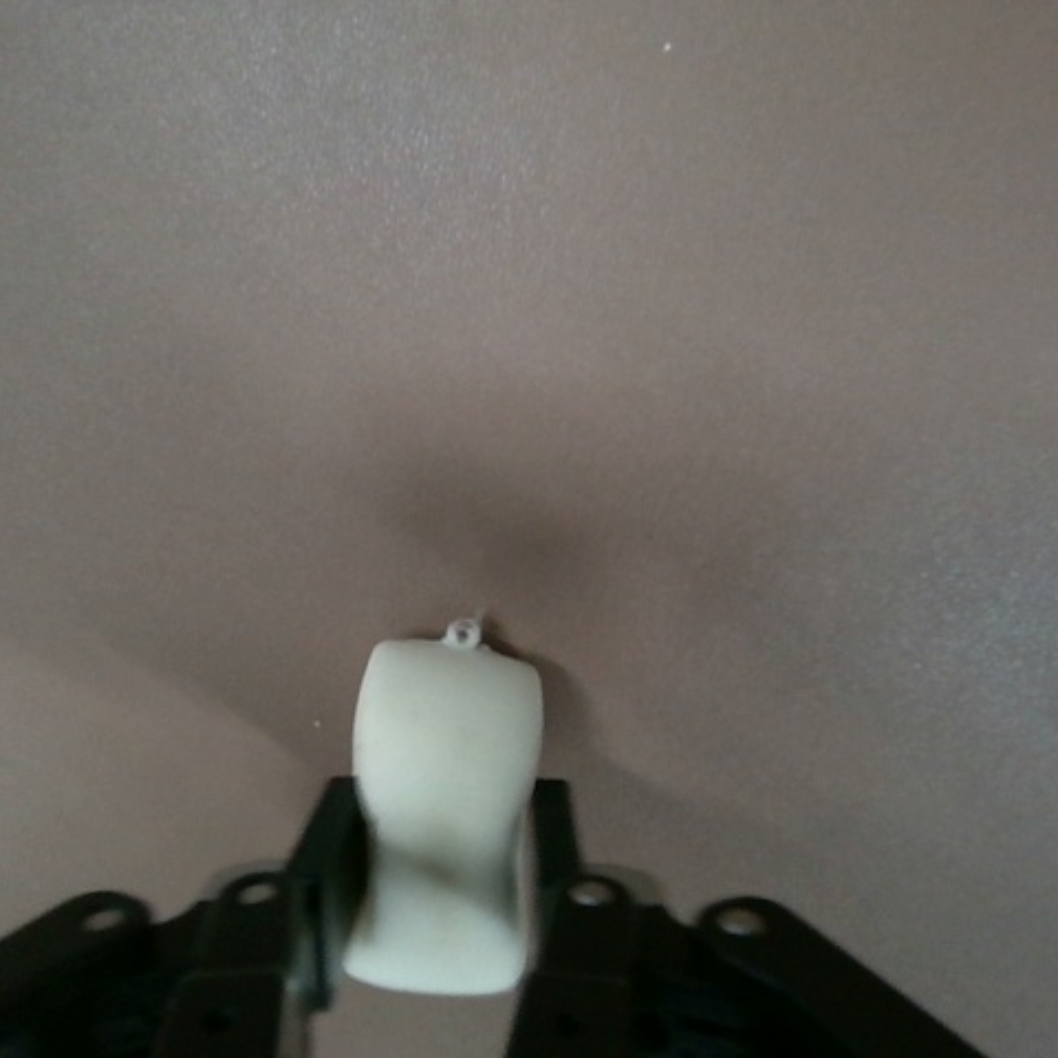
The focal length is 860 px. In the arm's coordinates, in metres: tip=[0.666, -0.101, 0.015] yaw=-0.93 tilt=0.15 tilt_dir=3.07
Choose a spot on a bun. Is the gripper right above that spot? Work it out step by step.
Bun: at (446, 812)
Spot straight below the gripper: (444, 861)
Error right in the image ≈ 0.002 m
Error up in the image ≈ 0.018 m
Image right, in the arm's axes = (cos(yaw), sin(yaw)) = (cos(-0.93), sin(-0.93)) = (0.598, -0.802)
Image up, in the arm's axes = (-sin(yaw), cos(yaw)) = (0.802, 0.598)
Move = error right * image right + error up * image up = 0.002 * (0.598, -0.802) + 0.018 * (0.802, 0.598) = (0.016, 0.009) m
Goal = tip + move = (0.666, -0.101) + (0.016, 0.009) = (0.682, -0.092) m
Distance to move = sqrt(0.016^2 + 0.009^2) = 0.018 m
Lined up (within 0.02 m)? 0.018 < 0.02, so yes
